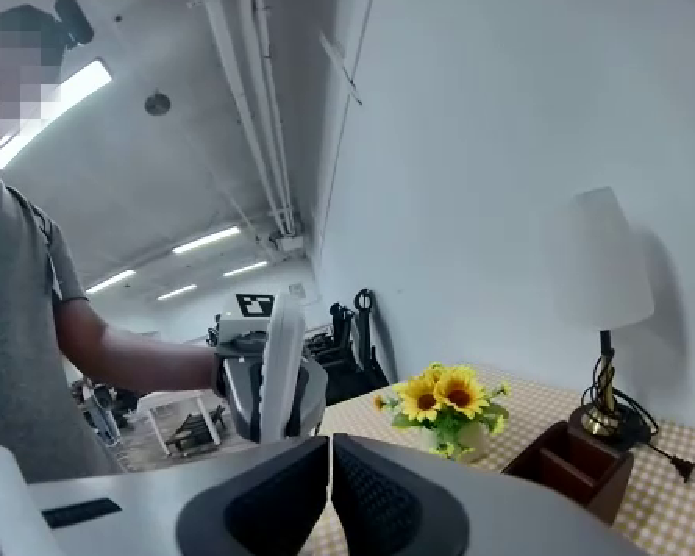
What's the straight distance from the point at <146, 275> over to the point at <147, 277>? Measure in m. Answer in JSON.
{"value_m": 0.1}
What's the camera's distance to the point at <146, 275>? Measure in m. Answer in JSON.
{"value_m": 4.3}
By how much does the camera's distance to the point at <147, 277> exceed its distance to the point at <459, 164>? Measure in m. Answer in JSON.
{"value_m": 3.8}
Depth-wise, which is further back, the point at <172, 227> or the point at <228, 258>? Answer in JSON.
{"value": "point at <228, 258>"}
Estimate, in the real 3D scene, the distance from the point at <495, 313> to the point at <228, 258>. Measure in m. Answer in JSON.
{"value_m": 5.5}
